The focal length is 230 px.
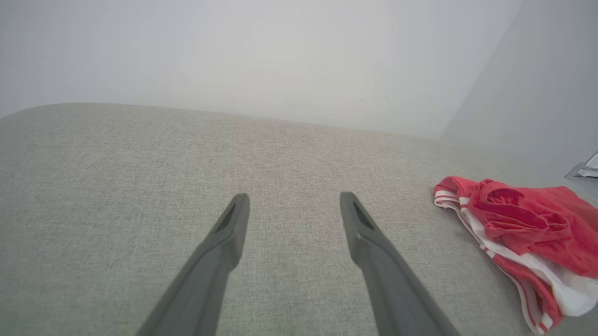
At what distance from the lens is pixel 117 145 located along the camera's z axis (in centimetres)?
26.6

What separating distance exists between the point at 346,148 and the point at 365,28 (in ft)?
1.167

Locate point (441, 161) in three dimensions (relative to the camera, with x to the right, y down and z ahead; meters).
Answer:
(0.233, 0.003, 0.361)

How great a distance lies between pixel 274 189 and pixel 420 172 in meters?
0.212

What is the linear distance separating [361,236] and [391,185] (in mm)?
224

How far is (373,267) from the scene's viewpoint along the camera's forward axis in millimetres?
69

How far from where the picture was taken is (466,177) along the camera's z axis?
33.0cm

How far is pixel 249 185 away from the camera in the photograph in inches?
9.36

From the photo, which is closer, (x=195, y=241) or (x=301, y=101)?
(x=195, y=241)

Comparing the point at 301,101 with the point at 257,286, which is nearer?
the point at 257,286

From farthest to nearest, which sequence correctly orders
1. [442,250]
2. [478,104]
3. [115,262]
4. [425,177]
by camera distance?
1. [478,104]
2. [425,177]
3. [442,250]
4. [115,262]

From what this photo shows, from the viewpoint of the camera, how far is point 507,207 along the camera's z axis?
0.692 feet

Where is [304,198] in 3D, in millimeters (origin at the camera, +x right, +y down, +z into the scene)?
(8, 39, 235)

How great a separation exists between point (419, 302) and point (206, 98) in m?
0.595

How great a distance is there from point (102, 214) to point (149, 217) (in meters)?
0.039

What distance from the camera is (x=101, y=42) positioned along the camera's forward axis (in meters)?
0.459

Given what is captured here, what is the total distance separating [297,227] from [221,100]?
0.462 metres

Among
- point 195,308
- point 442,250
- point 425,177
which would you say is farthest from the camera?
point 425,177

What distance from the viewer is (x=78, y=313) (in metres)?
0.130

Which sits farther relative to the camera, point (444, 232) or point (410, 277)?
point (444, 232)

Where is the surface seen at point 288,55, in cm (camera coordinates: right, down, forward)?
(-1.8, -24.6, 53.4)

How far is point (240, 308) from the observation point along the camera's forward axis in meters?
0.149

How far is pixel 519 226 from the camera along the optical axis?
20.2 cm
